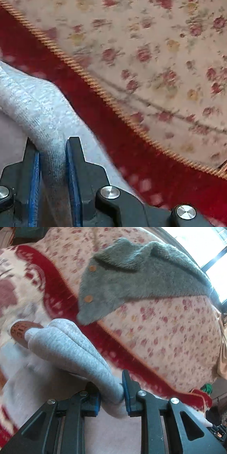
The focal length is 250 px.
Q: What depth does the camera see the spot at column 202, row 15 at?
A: 42.7 cm
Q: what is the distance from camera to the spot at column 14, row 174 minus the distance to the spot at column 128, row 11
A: -33.6 cm
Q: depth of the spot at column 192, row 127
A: 45.9 cm
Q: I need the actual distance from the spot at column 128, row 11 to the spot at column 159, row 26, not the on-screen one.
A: 6.2 cm
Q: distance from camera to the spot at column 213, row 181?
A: 43.5 cm
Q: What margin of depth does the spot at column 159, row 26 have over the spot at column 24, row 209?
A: 35.8 cm
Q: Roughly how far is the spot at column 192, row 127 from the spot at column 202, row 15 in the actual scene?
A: 20.8 cm
